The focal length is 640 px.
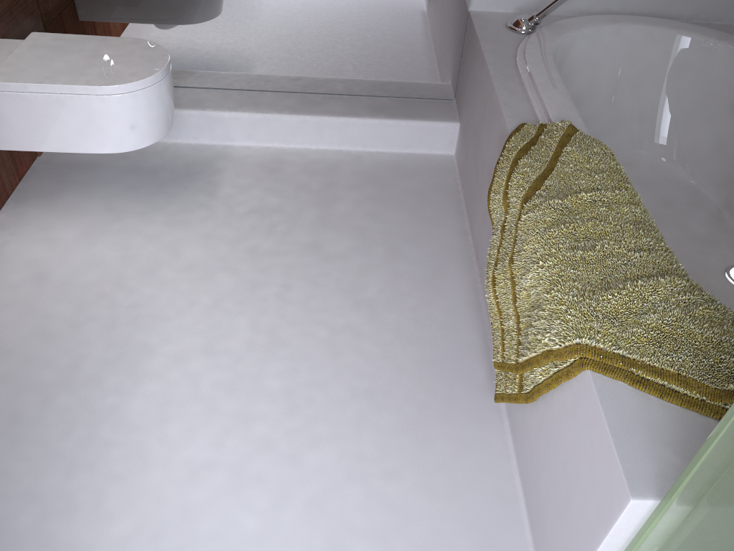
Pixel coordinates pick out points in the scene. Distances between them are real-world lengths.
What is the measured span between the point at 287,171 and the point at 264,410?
3.22 feet

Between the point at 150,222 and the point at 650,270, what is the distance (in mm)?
1433

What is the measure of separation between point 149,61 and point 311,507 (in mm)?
1270

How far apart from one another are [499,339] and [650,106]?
1.24 meters

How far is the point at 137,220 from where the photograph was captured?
1.94 metres

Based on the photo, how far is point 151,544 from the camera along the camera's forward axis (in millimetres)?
1225

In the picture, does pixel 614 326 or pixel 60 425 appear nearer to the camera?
pixel 614 326

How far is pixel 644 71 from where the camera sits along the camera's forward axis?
2.11m

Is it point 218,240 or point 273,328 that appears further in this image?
point 218,240

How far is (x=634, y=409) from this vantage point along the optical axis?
0.96 meters

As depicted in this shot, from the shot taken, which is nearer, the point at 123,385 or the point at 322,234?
the point at 123,385

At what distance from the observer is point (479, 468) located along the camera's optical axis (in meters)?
1.38

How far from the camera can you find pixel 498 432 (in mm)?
1452

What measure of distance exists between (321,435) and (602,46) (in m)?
1.54

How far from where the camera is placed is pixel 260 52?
7.30 feet

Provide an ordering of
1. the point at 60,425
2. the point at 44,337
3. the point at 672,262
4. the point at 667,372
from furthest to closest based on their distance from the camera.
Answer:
1. the point at 44,337
2. the point at 60,425
3. the point at 672,262
4. the point at 667,372

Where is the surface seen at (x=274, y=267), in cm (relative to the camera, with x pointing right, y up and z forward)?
(-26, 2, 182)

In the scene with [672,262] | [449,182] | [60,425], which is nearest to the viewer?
[672,262]

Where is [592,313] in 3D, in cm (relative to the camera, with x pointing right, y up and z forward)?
(38, -6, 106)

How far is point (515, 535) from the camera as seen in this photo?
1.28m

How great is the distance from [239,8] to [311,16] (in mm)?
240

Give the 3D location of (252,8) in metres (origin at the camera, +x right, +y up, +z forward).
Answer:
(-0.38, 0.89, 2.13)

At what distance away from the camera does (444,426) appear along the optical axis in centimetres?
146
